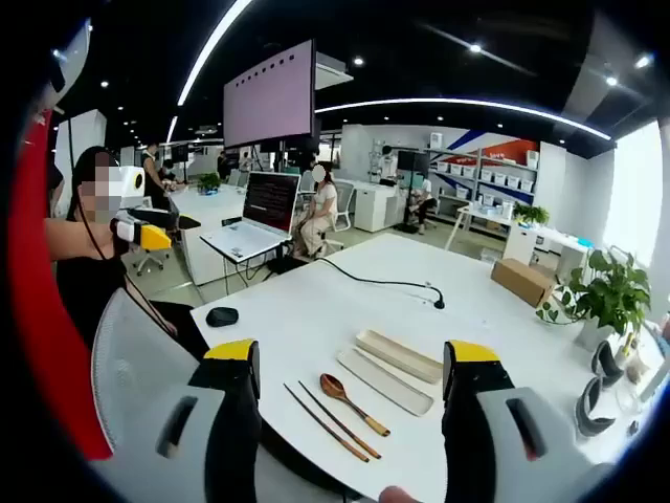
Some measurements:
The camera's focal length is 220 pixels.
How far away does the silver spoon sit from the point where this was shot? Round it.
I can't see the silver spoon here.
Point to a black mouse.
221,315
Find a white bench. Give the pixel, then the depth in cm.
314,305, 66 centimeters
